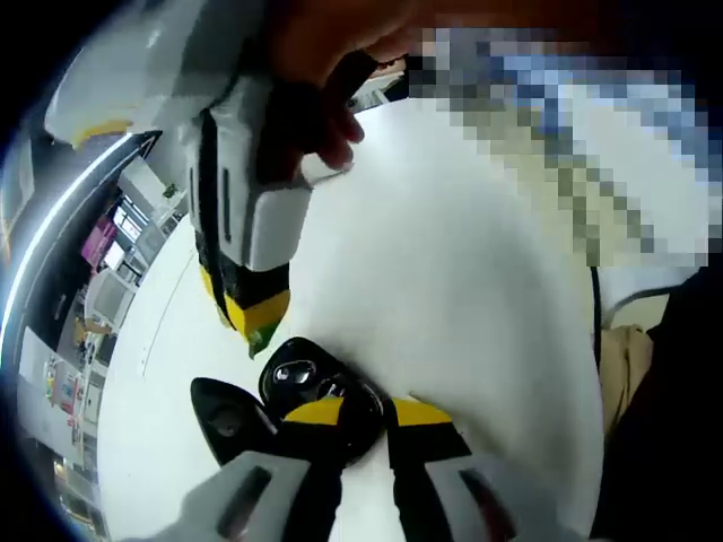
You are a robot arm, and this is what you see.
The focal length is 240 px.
Between the white worktop at pixel [475, 294] and the spot at pixel [166, 291], the one lying at greater depth is the spot at pixel [166, 291].
The vector from the white worktop at pixel [475, 294] to the spot at pixel [368, 203] has a length of 16 cm.
Of the spot at pixel [410, 427] and the spot at pixel [368, 203], the lower depth value goes to the spot at pixel [410, 427].
Measured from the camera, the closer of the spot at pixel [337, 228] and the spot at pixel [360, 471] is the spot at pixel [360, 471].
Of the spot at pixel [275, 191] and the spot at pixel [191, 281], the lower depth value goes to the spot at pixel [275, 191].
